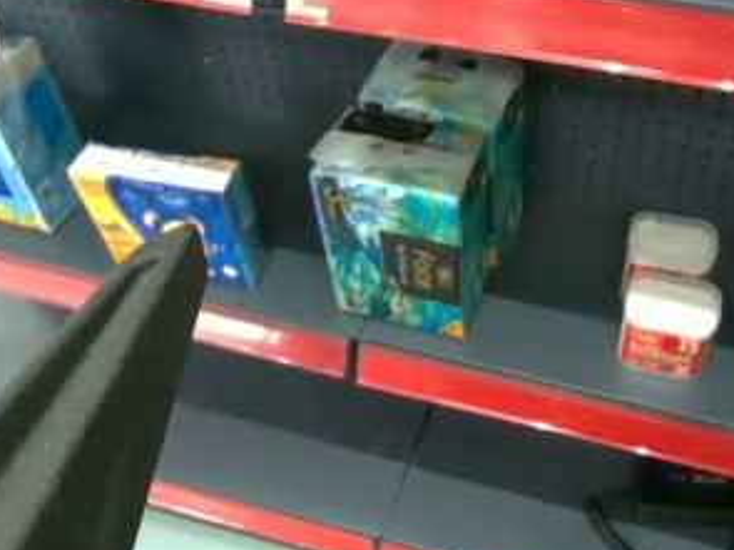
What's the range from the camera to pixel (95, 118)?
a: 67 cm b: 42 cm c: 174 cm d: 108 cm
d
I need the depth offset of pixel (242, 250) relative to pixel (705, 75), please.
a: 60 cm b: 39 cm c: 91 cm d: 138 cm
b
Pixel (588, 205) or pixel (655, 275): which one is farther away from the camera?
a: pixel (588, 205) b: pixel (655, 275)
a
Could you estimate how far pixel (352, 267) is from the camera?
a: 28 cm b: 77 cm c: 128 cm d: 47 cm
b
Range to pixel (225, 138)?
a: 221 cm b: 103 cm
b
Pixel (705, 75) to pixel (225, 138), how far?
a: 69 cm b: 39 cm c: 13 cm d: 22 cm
a
